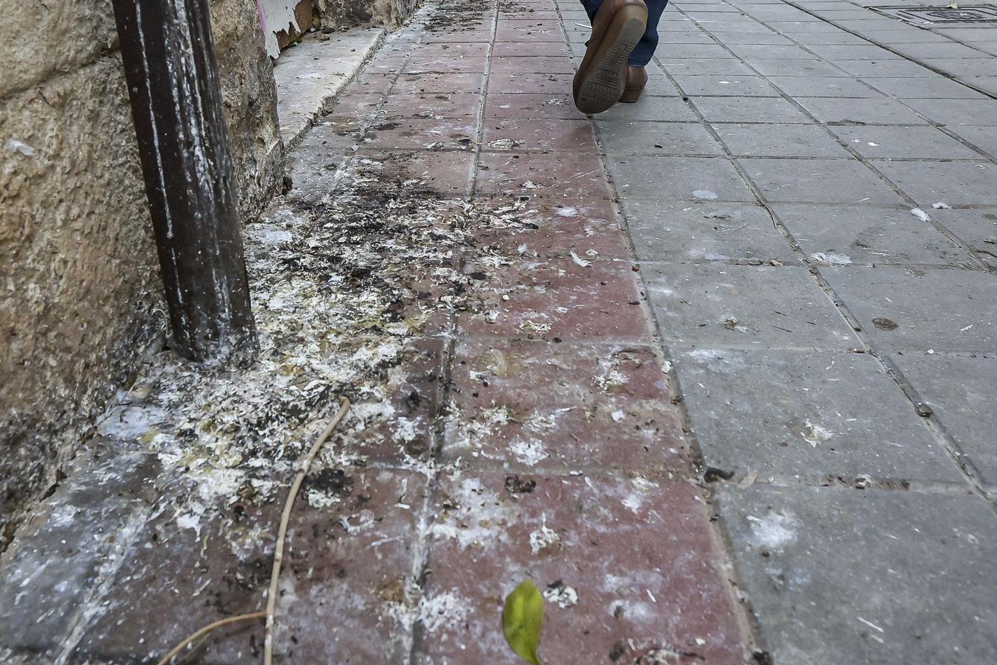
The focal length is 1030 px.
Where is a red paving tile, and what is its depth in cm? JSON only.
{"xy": [238, 573], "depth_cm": 117.3}
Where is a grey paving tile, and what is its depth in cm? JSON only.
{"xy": [808, 418], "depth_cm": 134.1}
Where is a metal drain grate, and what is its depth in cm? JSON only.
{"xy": [957, 14], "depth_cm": 343.0}
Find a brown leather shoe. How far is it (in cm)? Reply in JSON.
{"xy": [608, 50], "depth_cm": 215.8}
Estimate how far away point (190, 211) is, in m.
1.404
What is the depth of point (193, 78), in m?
1.375
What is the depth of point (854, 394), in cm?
137.8
